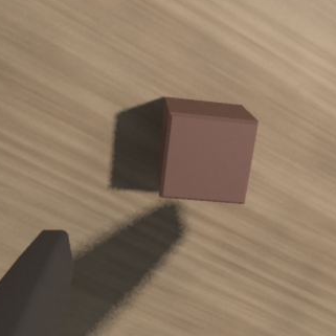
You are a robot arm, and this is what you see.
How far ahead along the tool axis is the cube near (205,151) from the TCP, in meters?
Around 0.044 meters to go.
